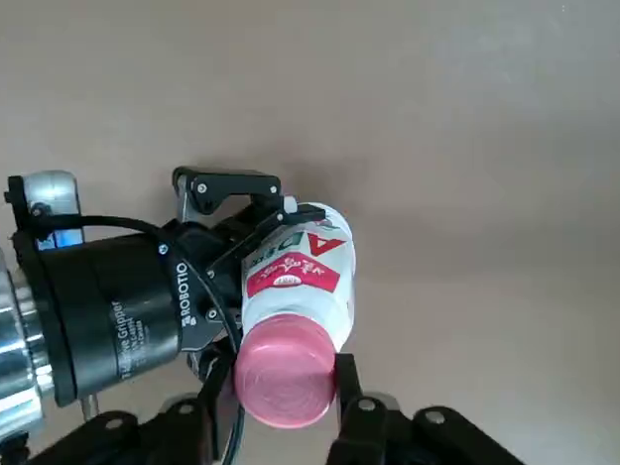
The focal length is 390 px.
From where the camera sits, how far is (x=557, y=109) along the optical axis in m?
0.297

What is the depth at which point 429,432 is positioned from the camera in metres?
0.096

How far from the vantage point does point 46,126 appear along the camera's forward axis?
322mm

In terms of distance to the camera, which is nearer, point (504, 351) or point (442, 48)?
point (442, 48)

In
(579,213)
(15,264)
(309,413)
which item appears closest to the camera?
(309,413)

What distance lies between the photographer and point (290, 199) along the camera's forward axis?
25.2 centimetres

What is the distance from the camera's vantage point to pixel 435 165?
312 millimetres

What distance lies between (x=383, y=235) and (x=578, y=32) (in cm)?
20.8

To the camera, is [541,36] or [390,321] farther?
[390,321]

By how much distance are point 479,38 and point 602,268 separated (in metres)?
0.219

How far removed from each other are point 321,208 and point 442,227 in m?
0.120

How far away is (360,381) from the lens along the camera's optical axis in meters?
0.365

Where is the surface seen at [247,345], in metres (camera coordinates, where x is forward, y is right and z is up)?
(0.146, -0.024, -0.043)

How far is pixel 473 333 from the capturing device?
0.347 m

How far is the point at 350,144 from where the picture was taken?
31.2 centimetres

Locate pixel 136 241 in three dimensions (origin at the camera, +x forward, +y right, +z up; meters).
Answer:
(0.197, -0.089, -0.005)

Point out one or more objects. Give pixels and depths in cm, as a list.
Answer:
- tiny round pink screw cap (283, 369): 14.3 cm

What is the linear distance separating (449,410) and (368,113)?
9.80 inches
